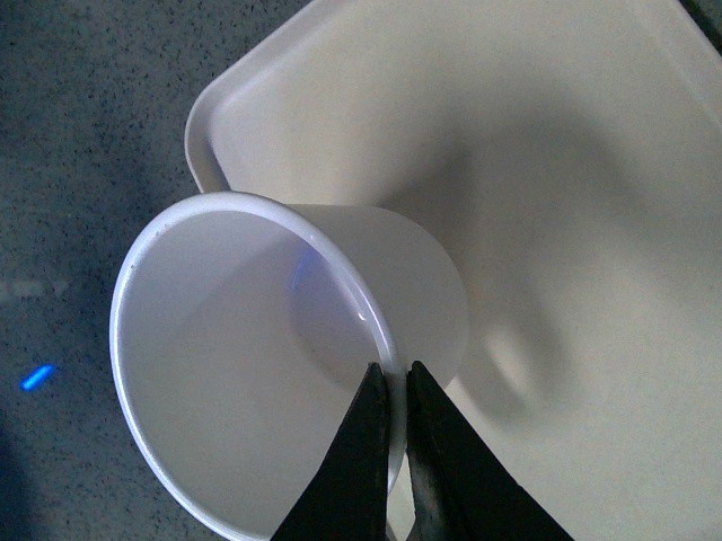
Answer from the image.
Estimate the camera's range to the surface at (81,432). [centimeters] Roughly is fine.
28 centimeters, roughly.
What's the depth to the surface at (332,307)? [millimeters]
It's about 187 millimeters away.
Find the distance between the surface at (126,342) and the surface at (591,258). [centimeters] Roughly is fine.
Roughly 17 centimeters.
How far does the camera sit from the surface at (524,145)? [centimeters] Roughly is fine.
Somewhere near 19 centimeters.
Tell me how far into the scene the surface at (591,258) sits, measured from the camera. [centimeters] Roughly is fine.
It's roughly 18 centimeters from the lens.
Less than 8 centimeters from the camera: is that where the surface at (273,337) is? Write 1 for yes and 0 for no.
0
